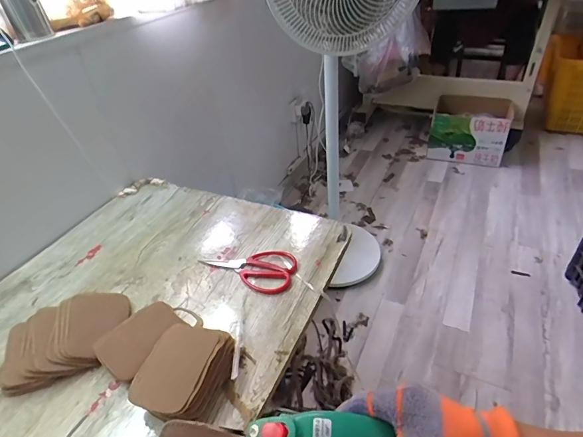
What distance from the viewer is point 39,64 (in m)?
0.75

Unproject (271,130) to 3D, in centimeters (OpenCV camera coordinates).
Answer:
(-10.0, -45.0, 191.5)

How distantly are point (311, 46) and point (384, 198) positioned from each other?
1021mm

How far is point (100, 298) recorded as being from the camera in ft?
2.12

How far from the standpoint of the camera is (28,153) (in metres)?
0.76

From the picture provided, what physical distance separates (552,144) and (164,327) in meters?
2.29

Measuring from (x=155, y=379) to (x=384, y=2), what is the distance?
36.70 inches

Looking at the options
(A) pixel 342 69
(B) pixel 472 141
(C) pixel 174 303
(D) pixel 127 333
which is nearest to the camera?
(D) pixel 127 333

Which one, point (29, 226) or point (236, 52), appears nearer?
point (29, 226)

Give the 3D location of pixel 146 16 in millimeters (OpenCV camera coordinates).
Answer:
(-359, -499, 927)

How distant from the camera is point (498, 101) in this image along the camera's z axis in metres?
2.01

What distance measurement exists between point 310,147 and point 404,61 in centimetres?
70.5

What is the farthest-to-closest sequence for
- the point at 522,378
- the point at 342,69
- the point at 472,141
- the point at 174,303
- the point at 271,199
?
the point at 342,69 → the point at 472,141 → the point at 271,199 → the point at 522,378 → the point at 174,303

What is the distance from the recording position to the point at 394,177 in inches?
76.14

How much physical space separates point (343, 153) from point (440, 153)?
53.0cm

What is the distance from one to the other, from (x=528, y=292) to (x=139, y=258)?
1.28 m

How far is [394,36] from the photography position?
1.86 metres

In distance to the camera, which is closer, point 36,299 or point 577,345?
point 36,299

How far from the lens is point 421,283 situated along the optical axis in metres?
1.36

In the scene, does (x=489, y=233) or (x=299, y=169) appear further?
(x=299, y=169)

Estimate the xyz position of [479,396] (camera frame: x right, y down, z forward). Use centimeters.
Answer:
(51.9, 49.1, 103.6)

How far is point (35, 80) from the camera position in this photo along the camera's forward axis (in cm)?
75.2

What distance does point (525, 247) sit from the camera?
4.854ft
